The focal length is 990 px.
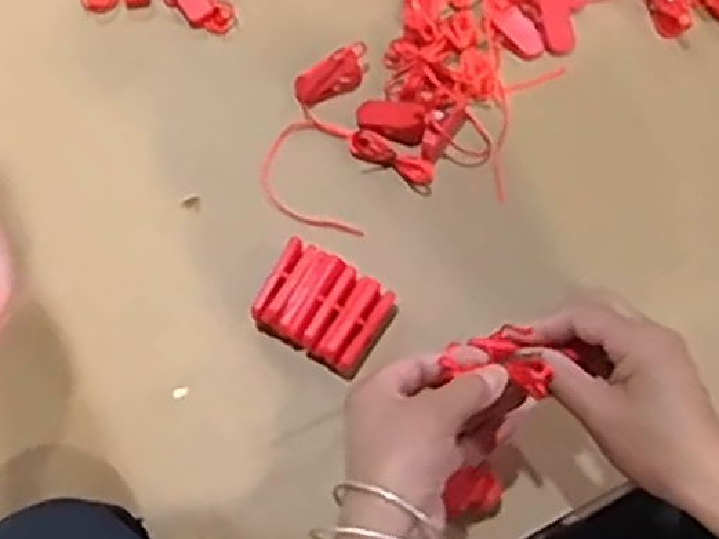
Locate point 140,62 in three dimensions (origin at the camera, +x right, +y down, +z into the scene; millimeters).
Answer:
(-159, -150, 721)

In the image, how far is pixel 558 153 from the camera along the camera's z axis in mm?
682

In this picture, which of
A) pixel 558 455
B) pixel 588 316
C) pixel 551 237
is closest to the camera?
pixel 588 316

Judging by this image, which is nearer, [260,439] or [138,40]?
[260,439]

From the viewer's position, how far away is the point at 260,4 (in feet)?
2.405

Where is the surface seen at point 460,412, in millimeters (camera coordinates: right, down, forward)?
(49, 71, 488)

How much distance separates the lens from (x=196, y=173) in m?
0.684

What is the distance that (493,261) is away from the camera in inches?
25.66

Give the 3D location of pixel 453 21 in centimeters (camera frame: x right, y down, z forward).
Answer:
(6.6, -17.5, 71.0)

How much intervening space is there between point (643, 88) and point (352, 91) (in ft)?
0.669

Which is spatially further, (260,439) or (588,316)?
(260,439)

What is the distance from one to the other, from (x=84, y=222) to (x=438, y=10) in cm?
29.0

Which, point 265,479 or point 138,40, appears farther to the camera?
point 138,40

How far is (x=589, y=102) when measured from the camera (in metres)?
0.697

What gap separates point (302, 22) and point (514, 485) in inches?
14.24

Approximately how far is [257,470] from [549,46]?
361 mm

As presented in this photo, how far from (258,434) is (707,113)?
1.245 ft

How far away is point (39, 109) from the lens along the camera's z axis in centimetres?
70.1

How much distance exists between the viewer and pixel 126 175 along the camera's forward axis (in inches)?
26.86

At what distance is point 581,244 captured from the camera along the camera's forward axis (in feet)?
2.154

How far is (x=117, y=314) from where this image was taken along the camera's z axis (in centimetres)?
63.8

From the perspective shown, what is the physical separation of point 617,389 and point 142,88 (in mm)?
406

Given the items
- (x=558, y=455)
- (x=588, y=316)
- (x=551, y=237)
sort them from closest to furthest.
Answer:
(x=588, y=316)
(x=558, y=455)
(x=551, y=237)
